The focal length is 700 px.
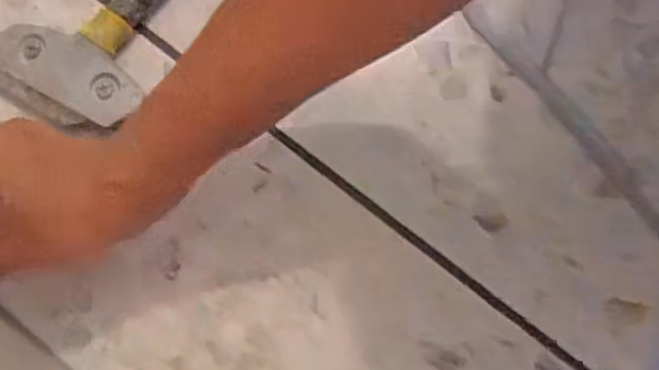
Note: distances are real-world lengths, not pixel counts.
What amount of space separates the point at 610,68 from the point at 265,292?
0.243 metres

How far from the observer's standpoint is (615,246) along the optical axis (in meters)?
0.411

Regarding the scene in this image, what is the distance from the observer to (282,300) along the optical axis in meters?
0.381

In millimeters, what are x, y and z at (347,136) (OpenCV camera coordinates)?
(9, -28, 401)

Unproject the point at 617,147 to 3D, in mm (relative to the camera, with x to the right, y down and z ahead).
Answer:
(164, -23, 424)

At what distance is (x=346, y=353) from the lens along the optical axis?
381 millimetres

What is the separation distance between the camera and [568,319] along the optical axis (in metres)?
0.399

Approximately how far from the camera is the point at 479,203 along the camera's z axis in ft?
1.332

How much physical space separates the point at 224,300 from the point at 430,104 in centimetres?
16.2

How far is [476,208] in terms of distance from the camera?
1.329 ft

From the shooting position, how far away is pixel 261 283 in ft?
1.249

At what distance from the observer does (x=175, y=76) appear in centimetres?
27.0

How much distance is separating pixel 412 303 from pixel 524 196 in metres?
0.089

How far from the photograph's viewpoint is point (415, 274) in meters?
0.393

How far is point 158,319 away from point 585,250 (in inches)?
9.31

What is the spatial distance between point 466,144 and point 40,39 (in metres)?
0.252

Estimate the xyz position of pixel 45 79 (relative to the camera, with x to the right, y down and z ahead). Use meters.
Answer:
(-0.160, -0.059, 0.372)

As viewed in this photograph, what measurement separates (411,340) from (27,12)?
11.30 inches
